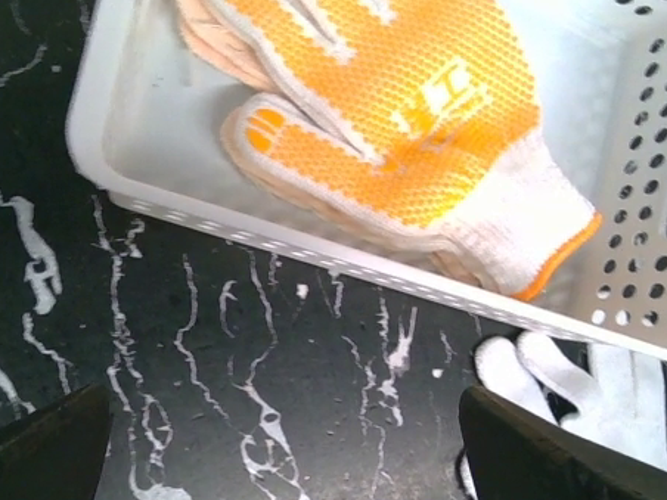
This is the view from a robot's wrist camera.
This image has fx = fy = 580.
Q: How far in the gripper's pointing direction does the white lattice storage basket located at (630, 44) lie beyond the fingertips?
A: Around 27.0cm forward.
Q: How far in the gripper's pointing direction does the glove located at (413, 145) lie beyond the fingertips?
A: Around 16.0cm forward.
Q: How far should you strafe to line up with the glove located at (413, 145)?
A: About 5.9cm right.
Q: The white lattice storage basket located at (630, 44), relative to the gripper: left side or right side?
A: Easy: right.
